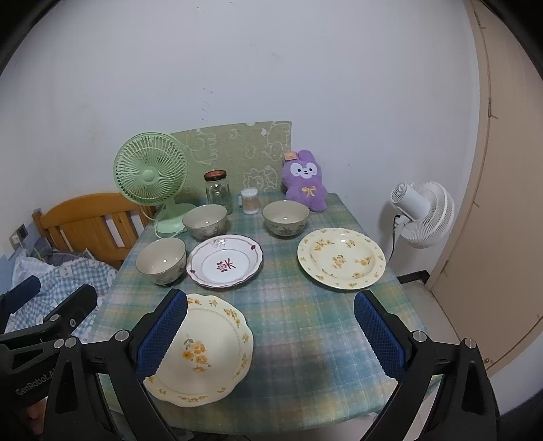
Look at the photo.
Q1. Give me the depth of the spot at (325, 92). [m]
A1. 0.583 metres

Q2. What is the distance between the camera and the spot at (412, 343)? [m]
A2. 0.061 metres

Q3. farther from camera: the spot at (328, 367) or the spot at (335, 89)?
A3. the spot at (335, 89)

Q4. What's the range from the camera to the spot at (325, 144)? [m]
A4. 0.695 metres

